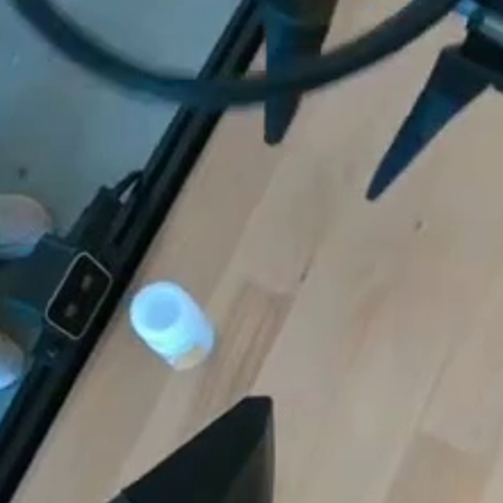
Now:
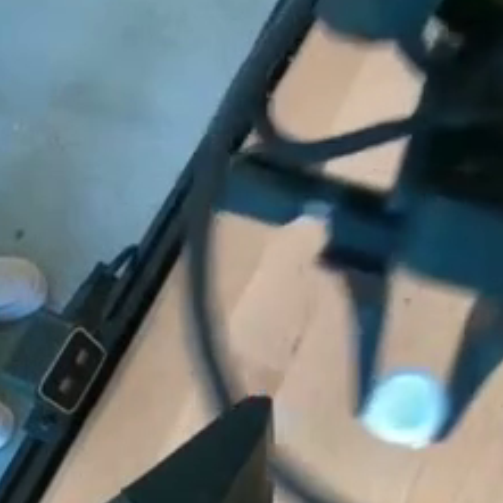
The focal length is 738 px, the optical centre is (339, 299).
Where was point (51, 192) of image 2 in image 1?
[52, 127]
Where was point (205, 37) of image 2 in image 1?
out of view
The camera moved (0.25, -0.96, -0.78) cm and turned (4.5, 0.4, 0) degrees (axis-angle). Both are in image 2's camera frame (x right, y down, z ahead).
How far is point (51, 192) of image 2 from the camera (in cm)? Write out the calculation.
In image 1: (52, 127)
Lens distortion: small
Without the rotation = (52, 127) rotated by (-4.5, -0.4, 0) degrees = (50, 187)
Shift in y = 187 - 192 = -5 px, too small to triangulate
Estimated depth: about 150.9 cm
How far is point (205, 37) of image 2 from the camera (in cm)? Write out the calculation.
In image 1: out of view, so can't triangulate
Estimated depth: about 164.5 cm
